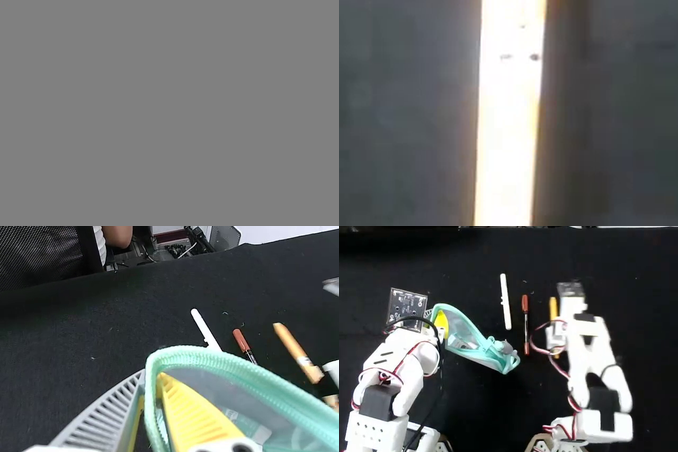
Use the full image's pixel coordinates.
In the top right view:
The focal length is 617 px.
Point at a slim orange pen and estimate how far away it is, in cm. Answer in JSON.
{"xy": [512, 70], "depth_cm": 11.1}
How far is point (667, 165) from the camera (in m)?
0.134
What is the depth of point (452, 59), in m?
0.129
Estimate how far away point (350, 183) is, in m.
0.138
